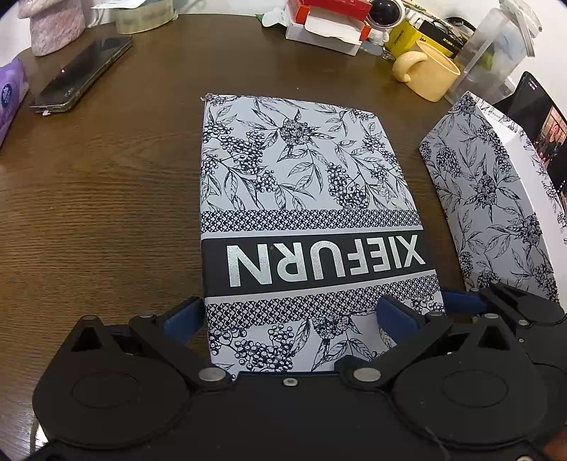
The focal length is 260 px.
the brown wooden table seen at (106,195)-the red-and-white carton seen at (329,25) closer to camera = the brown wooden table
the floral box lettered XIEFURN seen at (301,177) z distance from camera = 159 millimeters
the floral box lettered XIEFURN seen at (301,177) to the yellow mug seen at (433,73) dist = 342 millimeters
farther object (the spot at pixel (480,214) | the yellow mug seen at (433,73)) = the yellow mug seen at (433,73)
